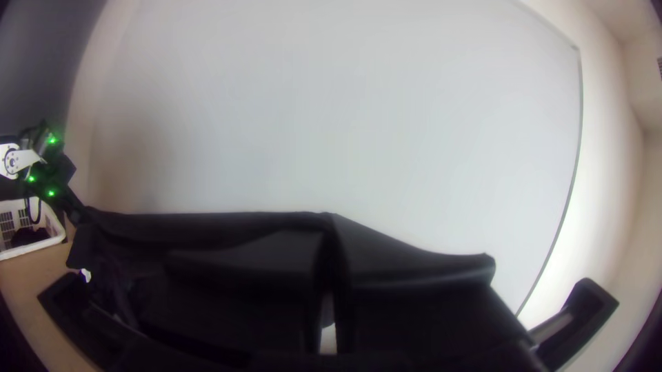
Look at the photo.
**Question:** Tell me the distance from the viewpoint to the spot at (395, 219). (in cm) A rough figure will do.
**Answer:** 54

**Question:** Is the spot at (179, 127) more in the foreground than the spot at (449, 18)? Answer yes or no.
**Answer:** No.

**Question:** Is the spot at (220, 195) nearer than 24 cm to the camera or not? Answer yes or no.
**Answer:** No.

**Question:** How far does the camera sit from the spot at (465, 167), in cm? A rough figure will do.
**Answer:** 52

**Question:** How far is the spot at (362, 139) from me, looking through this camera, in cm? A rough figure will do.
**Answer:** 55

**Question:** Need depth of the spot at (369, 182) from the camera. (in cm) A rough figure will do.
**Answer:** 55

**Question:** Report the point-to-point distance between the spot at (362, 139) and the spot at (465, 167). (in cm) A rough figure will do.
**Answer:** 27

